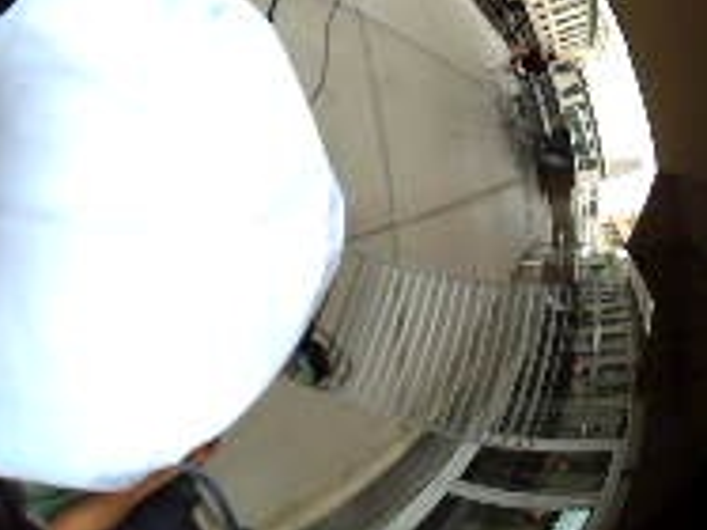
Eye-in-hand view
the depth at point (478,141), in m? I'd estimate 3.070m.
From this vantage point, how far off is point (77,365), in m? It's 0.224m away.
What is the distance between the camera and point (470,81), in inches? Looks like 118.4in.
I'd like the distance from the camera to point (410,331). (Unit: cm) It's about 103.9cm away.
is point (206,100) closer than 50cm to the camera Yes.
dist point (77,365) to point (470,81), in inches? About 158.8in, straight-line.
